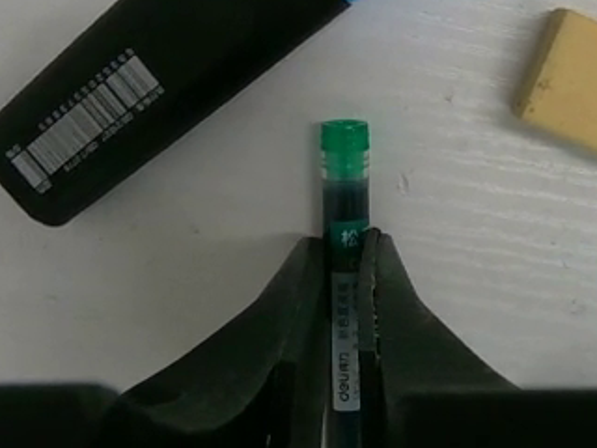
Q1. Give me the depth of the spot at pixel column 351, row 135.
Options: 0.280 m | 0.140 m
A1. 0.140 m

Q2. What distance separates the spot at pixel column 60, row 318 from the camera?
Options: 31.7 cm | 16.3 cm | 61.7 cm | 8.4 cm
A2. 16.3 cm

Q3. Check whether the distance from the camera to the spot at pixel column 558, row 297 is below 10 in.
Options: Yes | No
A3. Yes

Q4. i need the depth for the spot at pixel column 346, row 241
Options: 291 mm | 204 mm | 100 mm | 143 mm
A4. 143 mm

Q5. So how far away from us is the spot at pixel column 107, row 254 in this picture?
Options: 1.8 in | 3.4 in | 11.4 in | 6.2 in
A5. 6.2 in

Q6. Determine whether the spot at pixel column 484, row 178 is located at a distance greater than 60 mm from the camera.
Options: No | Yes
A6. Yes

